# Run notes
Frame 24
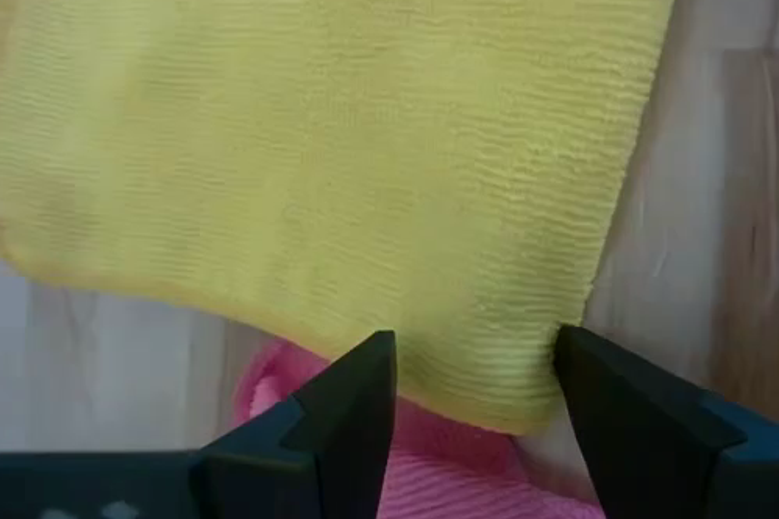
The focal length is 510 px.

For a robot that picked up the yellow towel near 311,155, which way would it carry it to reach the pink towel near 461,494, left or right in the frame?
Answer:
right
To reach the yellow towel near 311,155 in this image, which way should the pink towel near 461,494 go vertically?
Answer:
up
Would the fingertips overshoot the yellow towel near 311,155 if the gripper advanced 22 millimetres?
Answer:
no
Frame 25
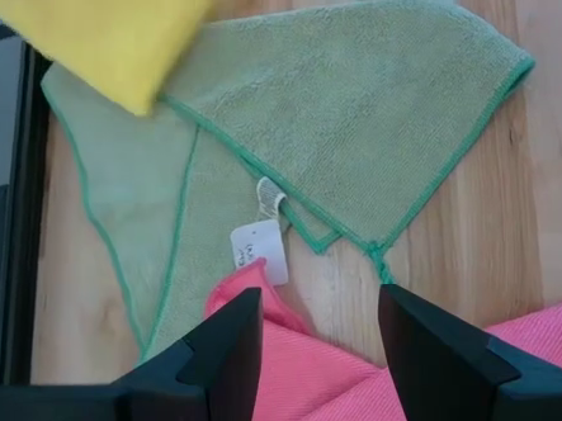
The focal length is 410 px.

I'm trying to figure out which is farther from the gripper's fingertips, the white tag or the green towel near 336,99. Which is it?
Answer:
the green towel
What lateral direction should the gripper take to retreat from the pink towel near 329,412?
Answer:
left
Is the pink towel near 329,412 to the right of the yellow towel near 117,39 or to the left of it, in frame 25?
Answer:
right
